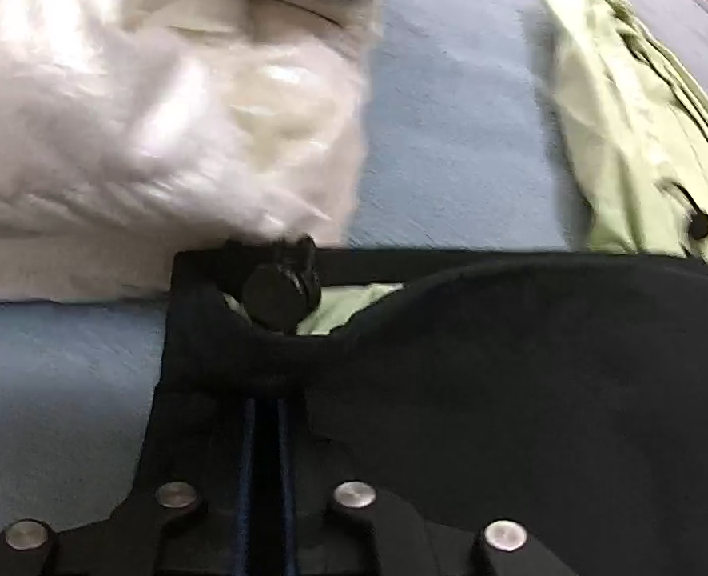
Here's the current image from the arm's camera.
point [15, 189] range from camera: 0.082 m
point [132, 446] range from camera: 0.130 m
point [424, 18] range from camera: 0.273 m
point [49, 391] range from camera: 0.128 m
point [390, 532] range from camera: 0.068 m
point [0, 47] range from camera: 0.067 m
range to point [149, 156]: 0.089 m
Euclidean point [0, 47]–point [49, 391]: 0.104 m
